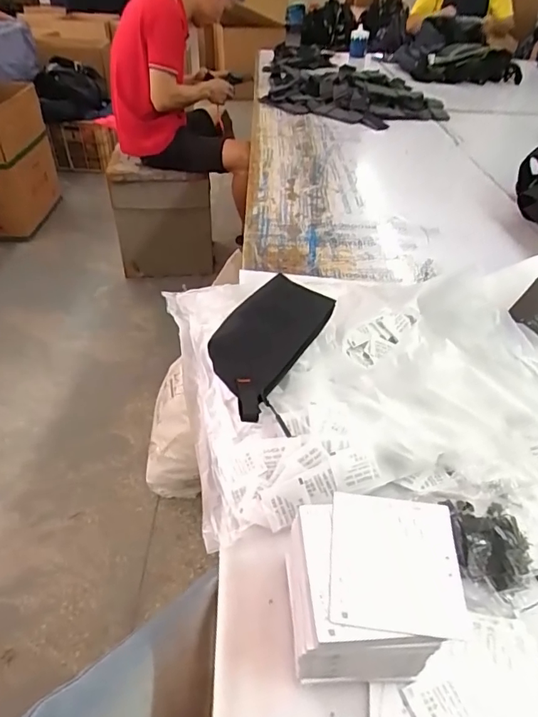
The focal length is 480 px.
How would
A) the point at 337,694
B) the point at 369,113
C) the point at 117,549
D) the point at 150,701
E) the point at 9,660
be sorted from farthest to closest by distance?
1. the point at 369,113
2. the point at 117,549
3. the point at 9,660
4. the point at 150,701
5. the point at 337,694

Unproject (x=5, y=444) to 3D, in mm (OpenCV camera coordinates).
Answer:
(-759, 247, 1389)

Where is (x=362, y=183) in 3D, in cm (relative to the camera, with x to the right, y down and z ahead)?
(22.7, -42.8, 117.6)

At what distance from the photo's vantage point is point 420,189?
120.8 centimetres

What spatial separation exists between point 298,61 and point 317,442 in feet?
8.682

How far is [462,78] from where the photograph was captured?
233.9 centimetres

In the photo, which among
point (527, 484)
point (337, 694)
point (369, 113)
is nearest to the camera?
point (337, 694)

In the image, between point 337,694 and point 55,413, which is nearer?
point 337,694

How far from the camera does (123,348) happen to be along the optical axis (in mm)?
1732

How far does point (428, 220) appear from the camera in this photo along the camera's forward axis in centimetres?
104.0

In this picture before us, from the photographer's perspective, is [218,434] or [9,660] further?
[9,660]

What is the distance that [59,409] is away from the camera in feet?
5.054

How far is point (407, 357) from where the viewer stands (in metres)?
0.498

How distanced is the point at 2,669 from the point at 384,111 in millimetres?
2023

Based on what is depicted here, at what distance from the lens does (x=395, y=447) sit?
47.6 cm

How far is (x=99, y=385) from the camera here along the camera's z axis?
5.372ft

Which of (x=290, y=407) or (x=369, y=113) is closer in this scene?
(x=290, y=407)

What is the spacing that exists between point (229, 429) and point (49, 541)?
3.151 feet

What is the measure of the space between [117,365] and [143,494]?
55.2cm

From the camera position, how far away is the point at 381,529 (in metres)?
0.367

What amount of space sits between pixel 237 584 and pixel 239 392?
0.173m

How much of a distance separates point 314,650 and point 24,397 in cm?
150.8

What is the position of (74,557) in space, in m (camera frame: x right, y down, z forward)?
(-0.478, 0.489, 1.182)
